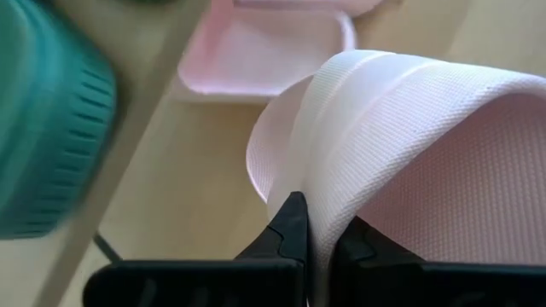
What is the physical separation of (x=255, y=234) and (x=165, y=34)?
0.922 ft

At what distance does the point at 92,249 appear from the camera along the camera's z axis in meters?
0.33

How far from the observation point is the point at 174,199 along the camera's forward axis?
0.29 meters

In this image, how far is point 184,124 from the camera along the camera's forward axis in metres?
0.31

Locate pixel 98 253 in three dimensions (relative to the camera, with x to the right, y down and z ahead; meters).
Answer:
(-0.209, 0.115, 0.322)

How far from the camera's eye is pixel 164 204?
29.8cm

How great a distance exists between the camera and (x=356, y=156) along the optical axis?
79mm

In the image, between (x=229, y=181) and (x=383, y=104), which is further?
(x=229, y=181)

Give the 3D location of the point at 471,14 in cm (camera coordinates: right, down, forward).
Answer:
(15.3, -11.1, 21.3)

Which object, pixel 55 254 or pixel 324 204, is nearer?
pixel 324 204

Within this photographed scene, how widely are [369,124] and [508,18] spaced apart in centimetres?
21.0

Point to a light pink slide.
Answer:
(426, 145)

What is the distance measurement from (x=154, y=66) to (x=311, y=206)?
0.34 m

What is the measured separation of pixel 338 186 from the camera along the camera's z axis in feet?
0.26

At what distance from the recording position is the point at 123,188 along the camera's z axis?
1.077 feet

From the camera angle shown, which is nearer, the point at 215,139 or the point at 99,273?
the point at 99,273

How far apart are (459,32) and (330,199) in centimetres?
21.6

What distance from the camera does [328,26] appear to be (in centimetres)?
26.1
